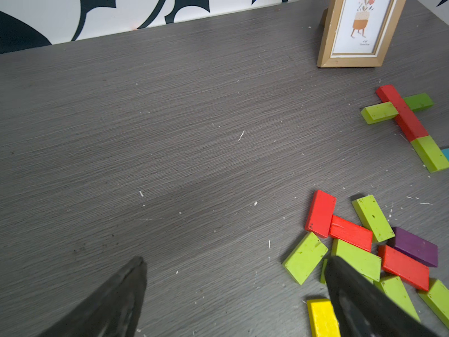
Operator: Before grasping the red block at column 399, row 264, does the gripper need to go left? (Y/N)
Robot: N.
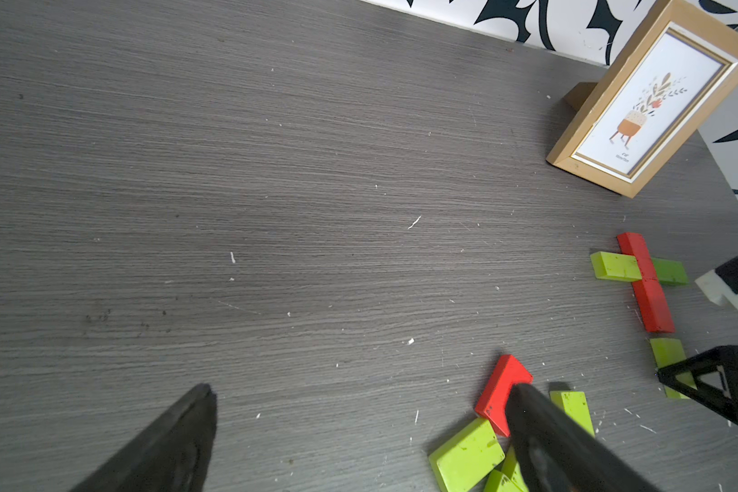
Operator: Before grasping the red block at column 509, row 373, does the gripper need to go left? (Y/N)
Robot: N.
